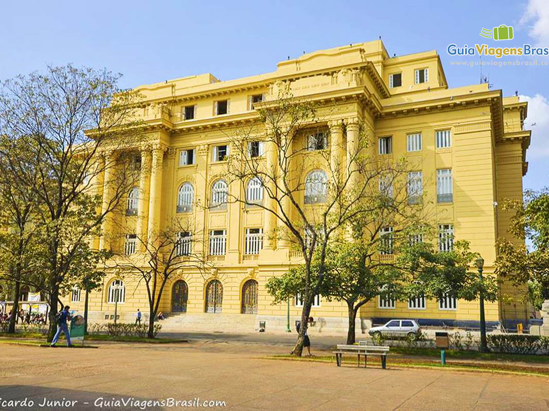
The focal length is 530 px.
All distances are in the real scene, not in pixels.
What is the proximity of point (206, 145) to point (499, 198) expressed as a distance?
24272 mm

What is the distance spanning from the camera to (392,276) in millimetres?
22403

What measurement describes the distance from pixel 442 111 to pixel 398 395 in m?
31.6

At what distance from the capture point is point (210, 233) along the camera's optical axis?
43525mm

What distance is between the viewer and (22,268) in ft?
84.1

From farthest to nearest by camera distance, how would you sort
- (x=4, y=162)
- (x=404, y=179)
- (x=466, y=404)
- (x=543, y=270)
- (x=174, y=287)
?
(x=174, y=287), (x=404, y=179), (x=4, y=162), (x=543, y=270), (x=466, y=404)

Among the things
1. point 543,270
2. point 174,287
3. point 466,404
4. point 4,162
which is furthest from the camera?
point 174,287

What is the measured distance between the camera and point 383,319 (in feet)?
119

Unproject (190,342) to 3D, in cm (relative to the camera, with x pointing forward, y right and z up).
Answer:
(2712, -433, -706)

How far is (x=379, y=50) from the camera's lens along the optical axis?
147 ft

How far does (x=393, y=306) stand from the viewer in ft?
120

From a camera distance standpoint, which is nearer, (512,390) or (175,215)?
(512,390)

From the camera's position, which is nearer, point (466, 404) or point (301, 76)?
point (466, 404)

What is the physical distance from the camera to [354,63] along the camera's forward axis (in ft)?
127

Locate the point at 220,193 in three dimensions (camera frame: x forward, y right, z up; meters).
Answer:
(44.11, -4.46, 1.01)

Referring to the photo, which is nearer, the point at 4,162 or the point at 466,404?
the point at 466,404

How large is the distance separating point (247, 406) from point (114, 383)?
3326 mm

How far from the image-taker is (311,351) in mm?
22017

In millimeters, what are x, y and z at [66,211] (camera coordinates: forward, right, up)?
(27440, -10759, -333)

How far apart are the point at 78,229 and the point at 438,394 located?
23.9 metres

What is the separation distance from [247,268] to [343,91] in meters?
15.2

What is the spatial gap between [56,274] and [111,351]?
26.9 feet

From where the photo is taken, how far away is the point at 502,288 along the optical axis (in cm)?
3618
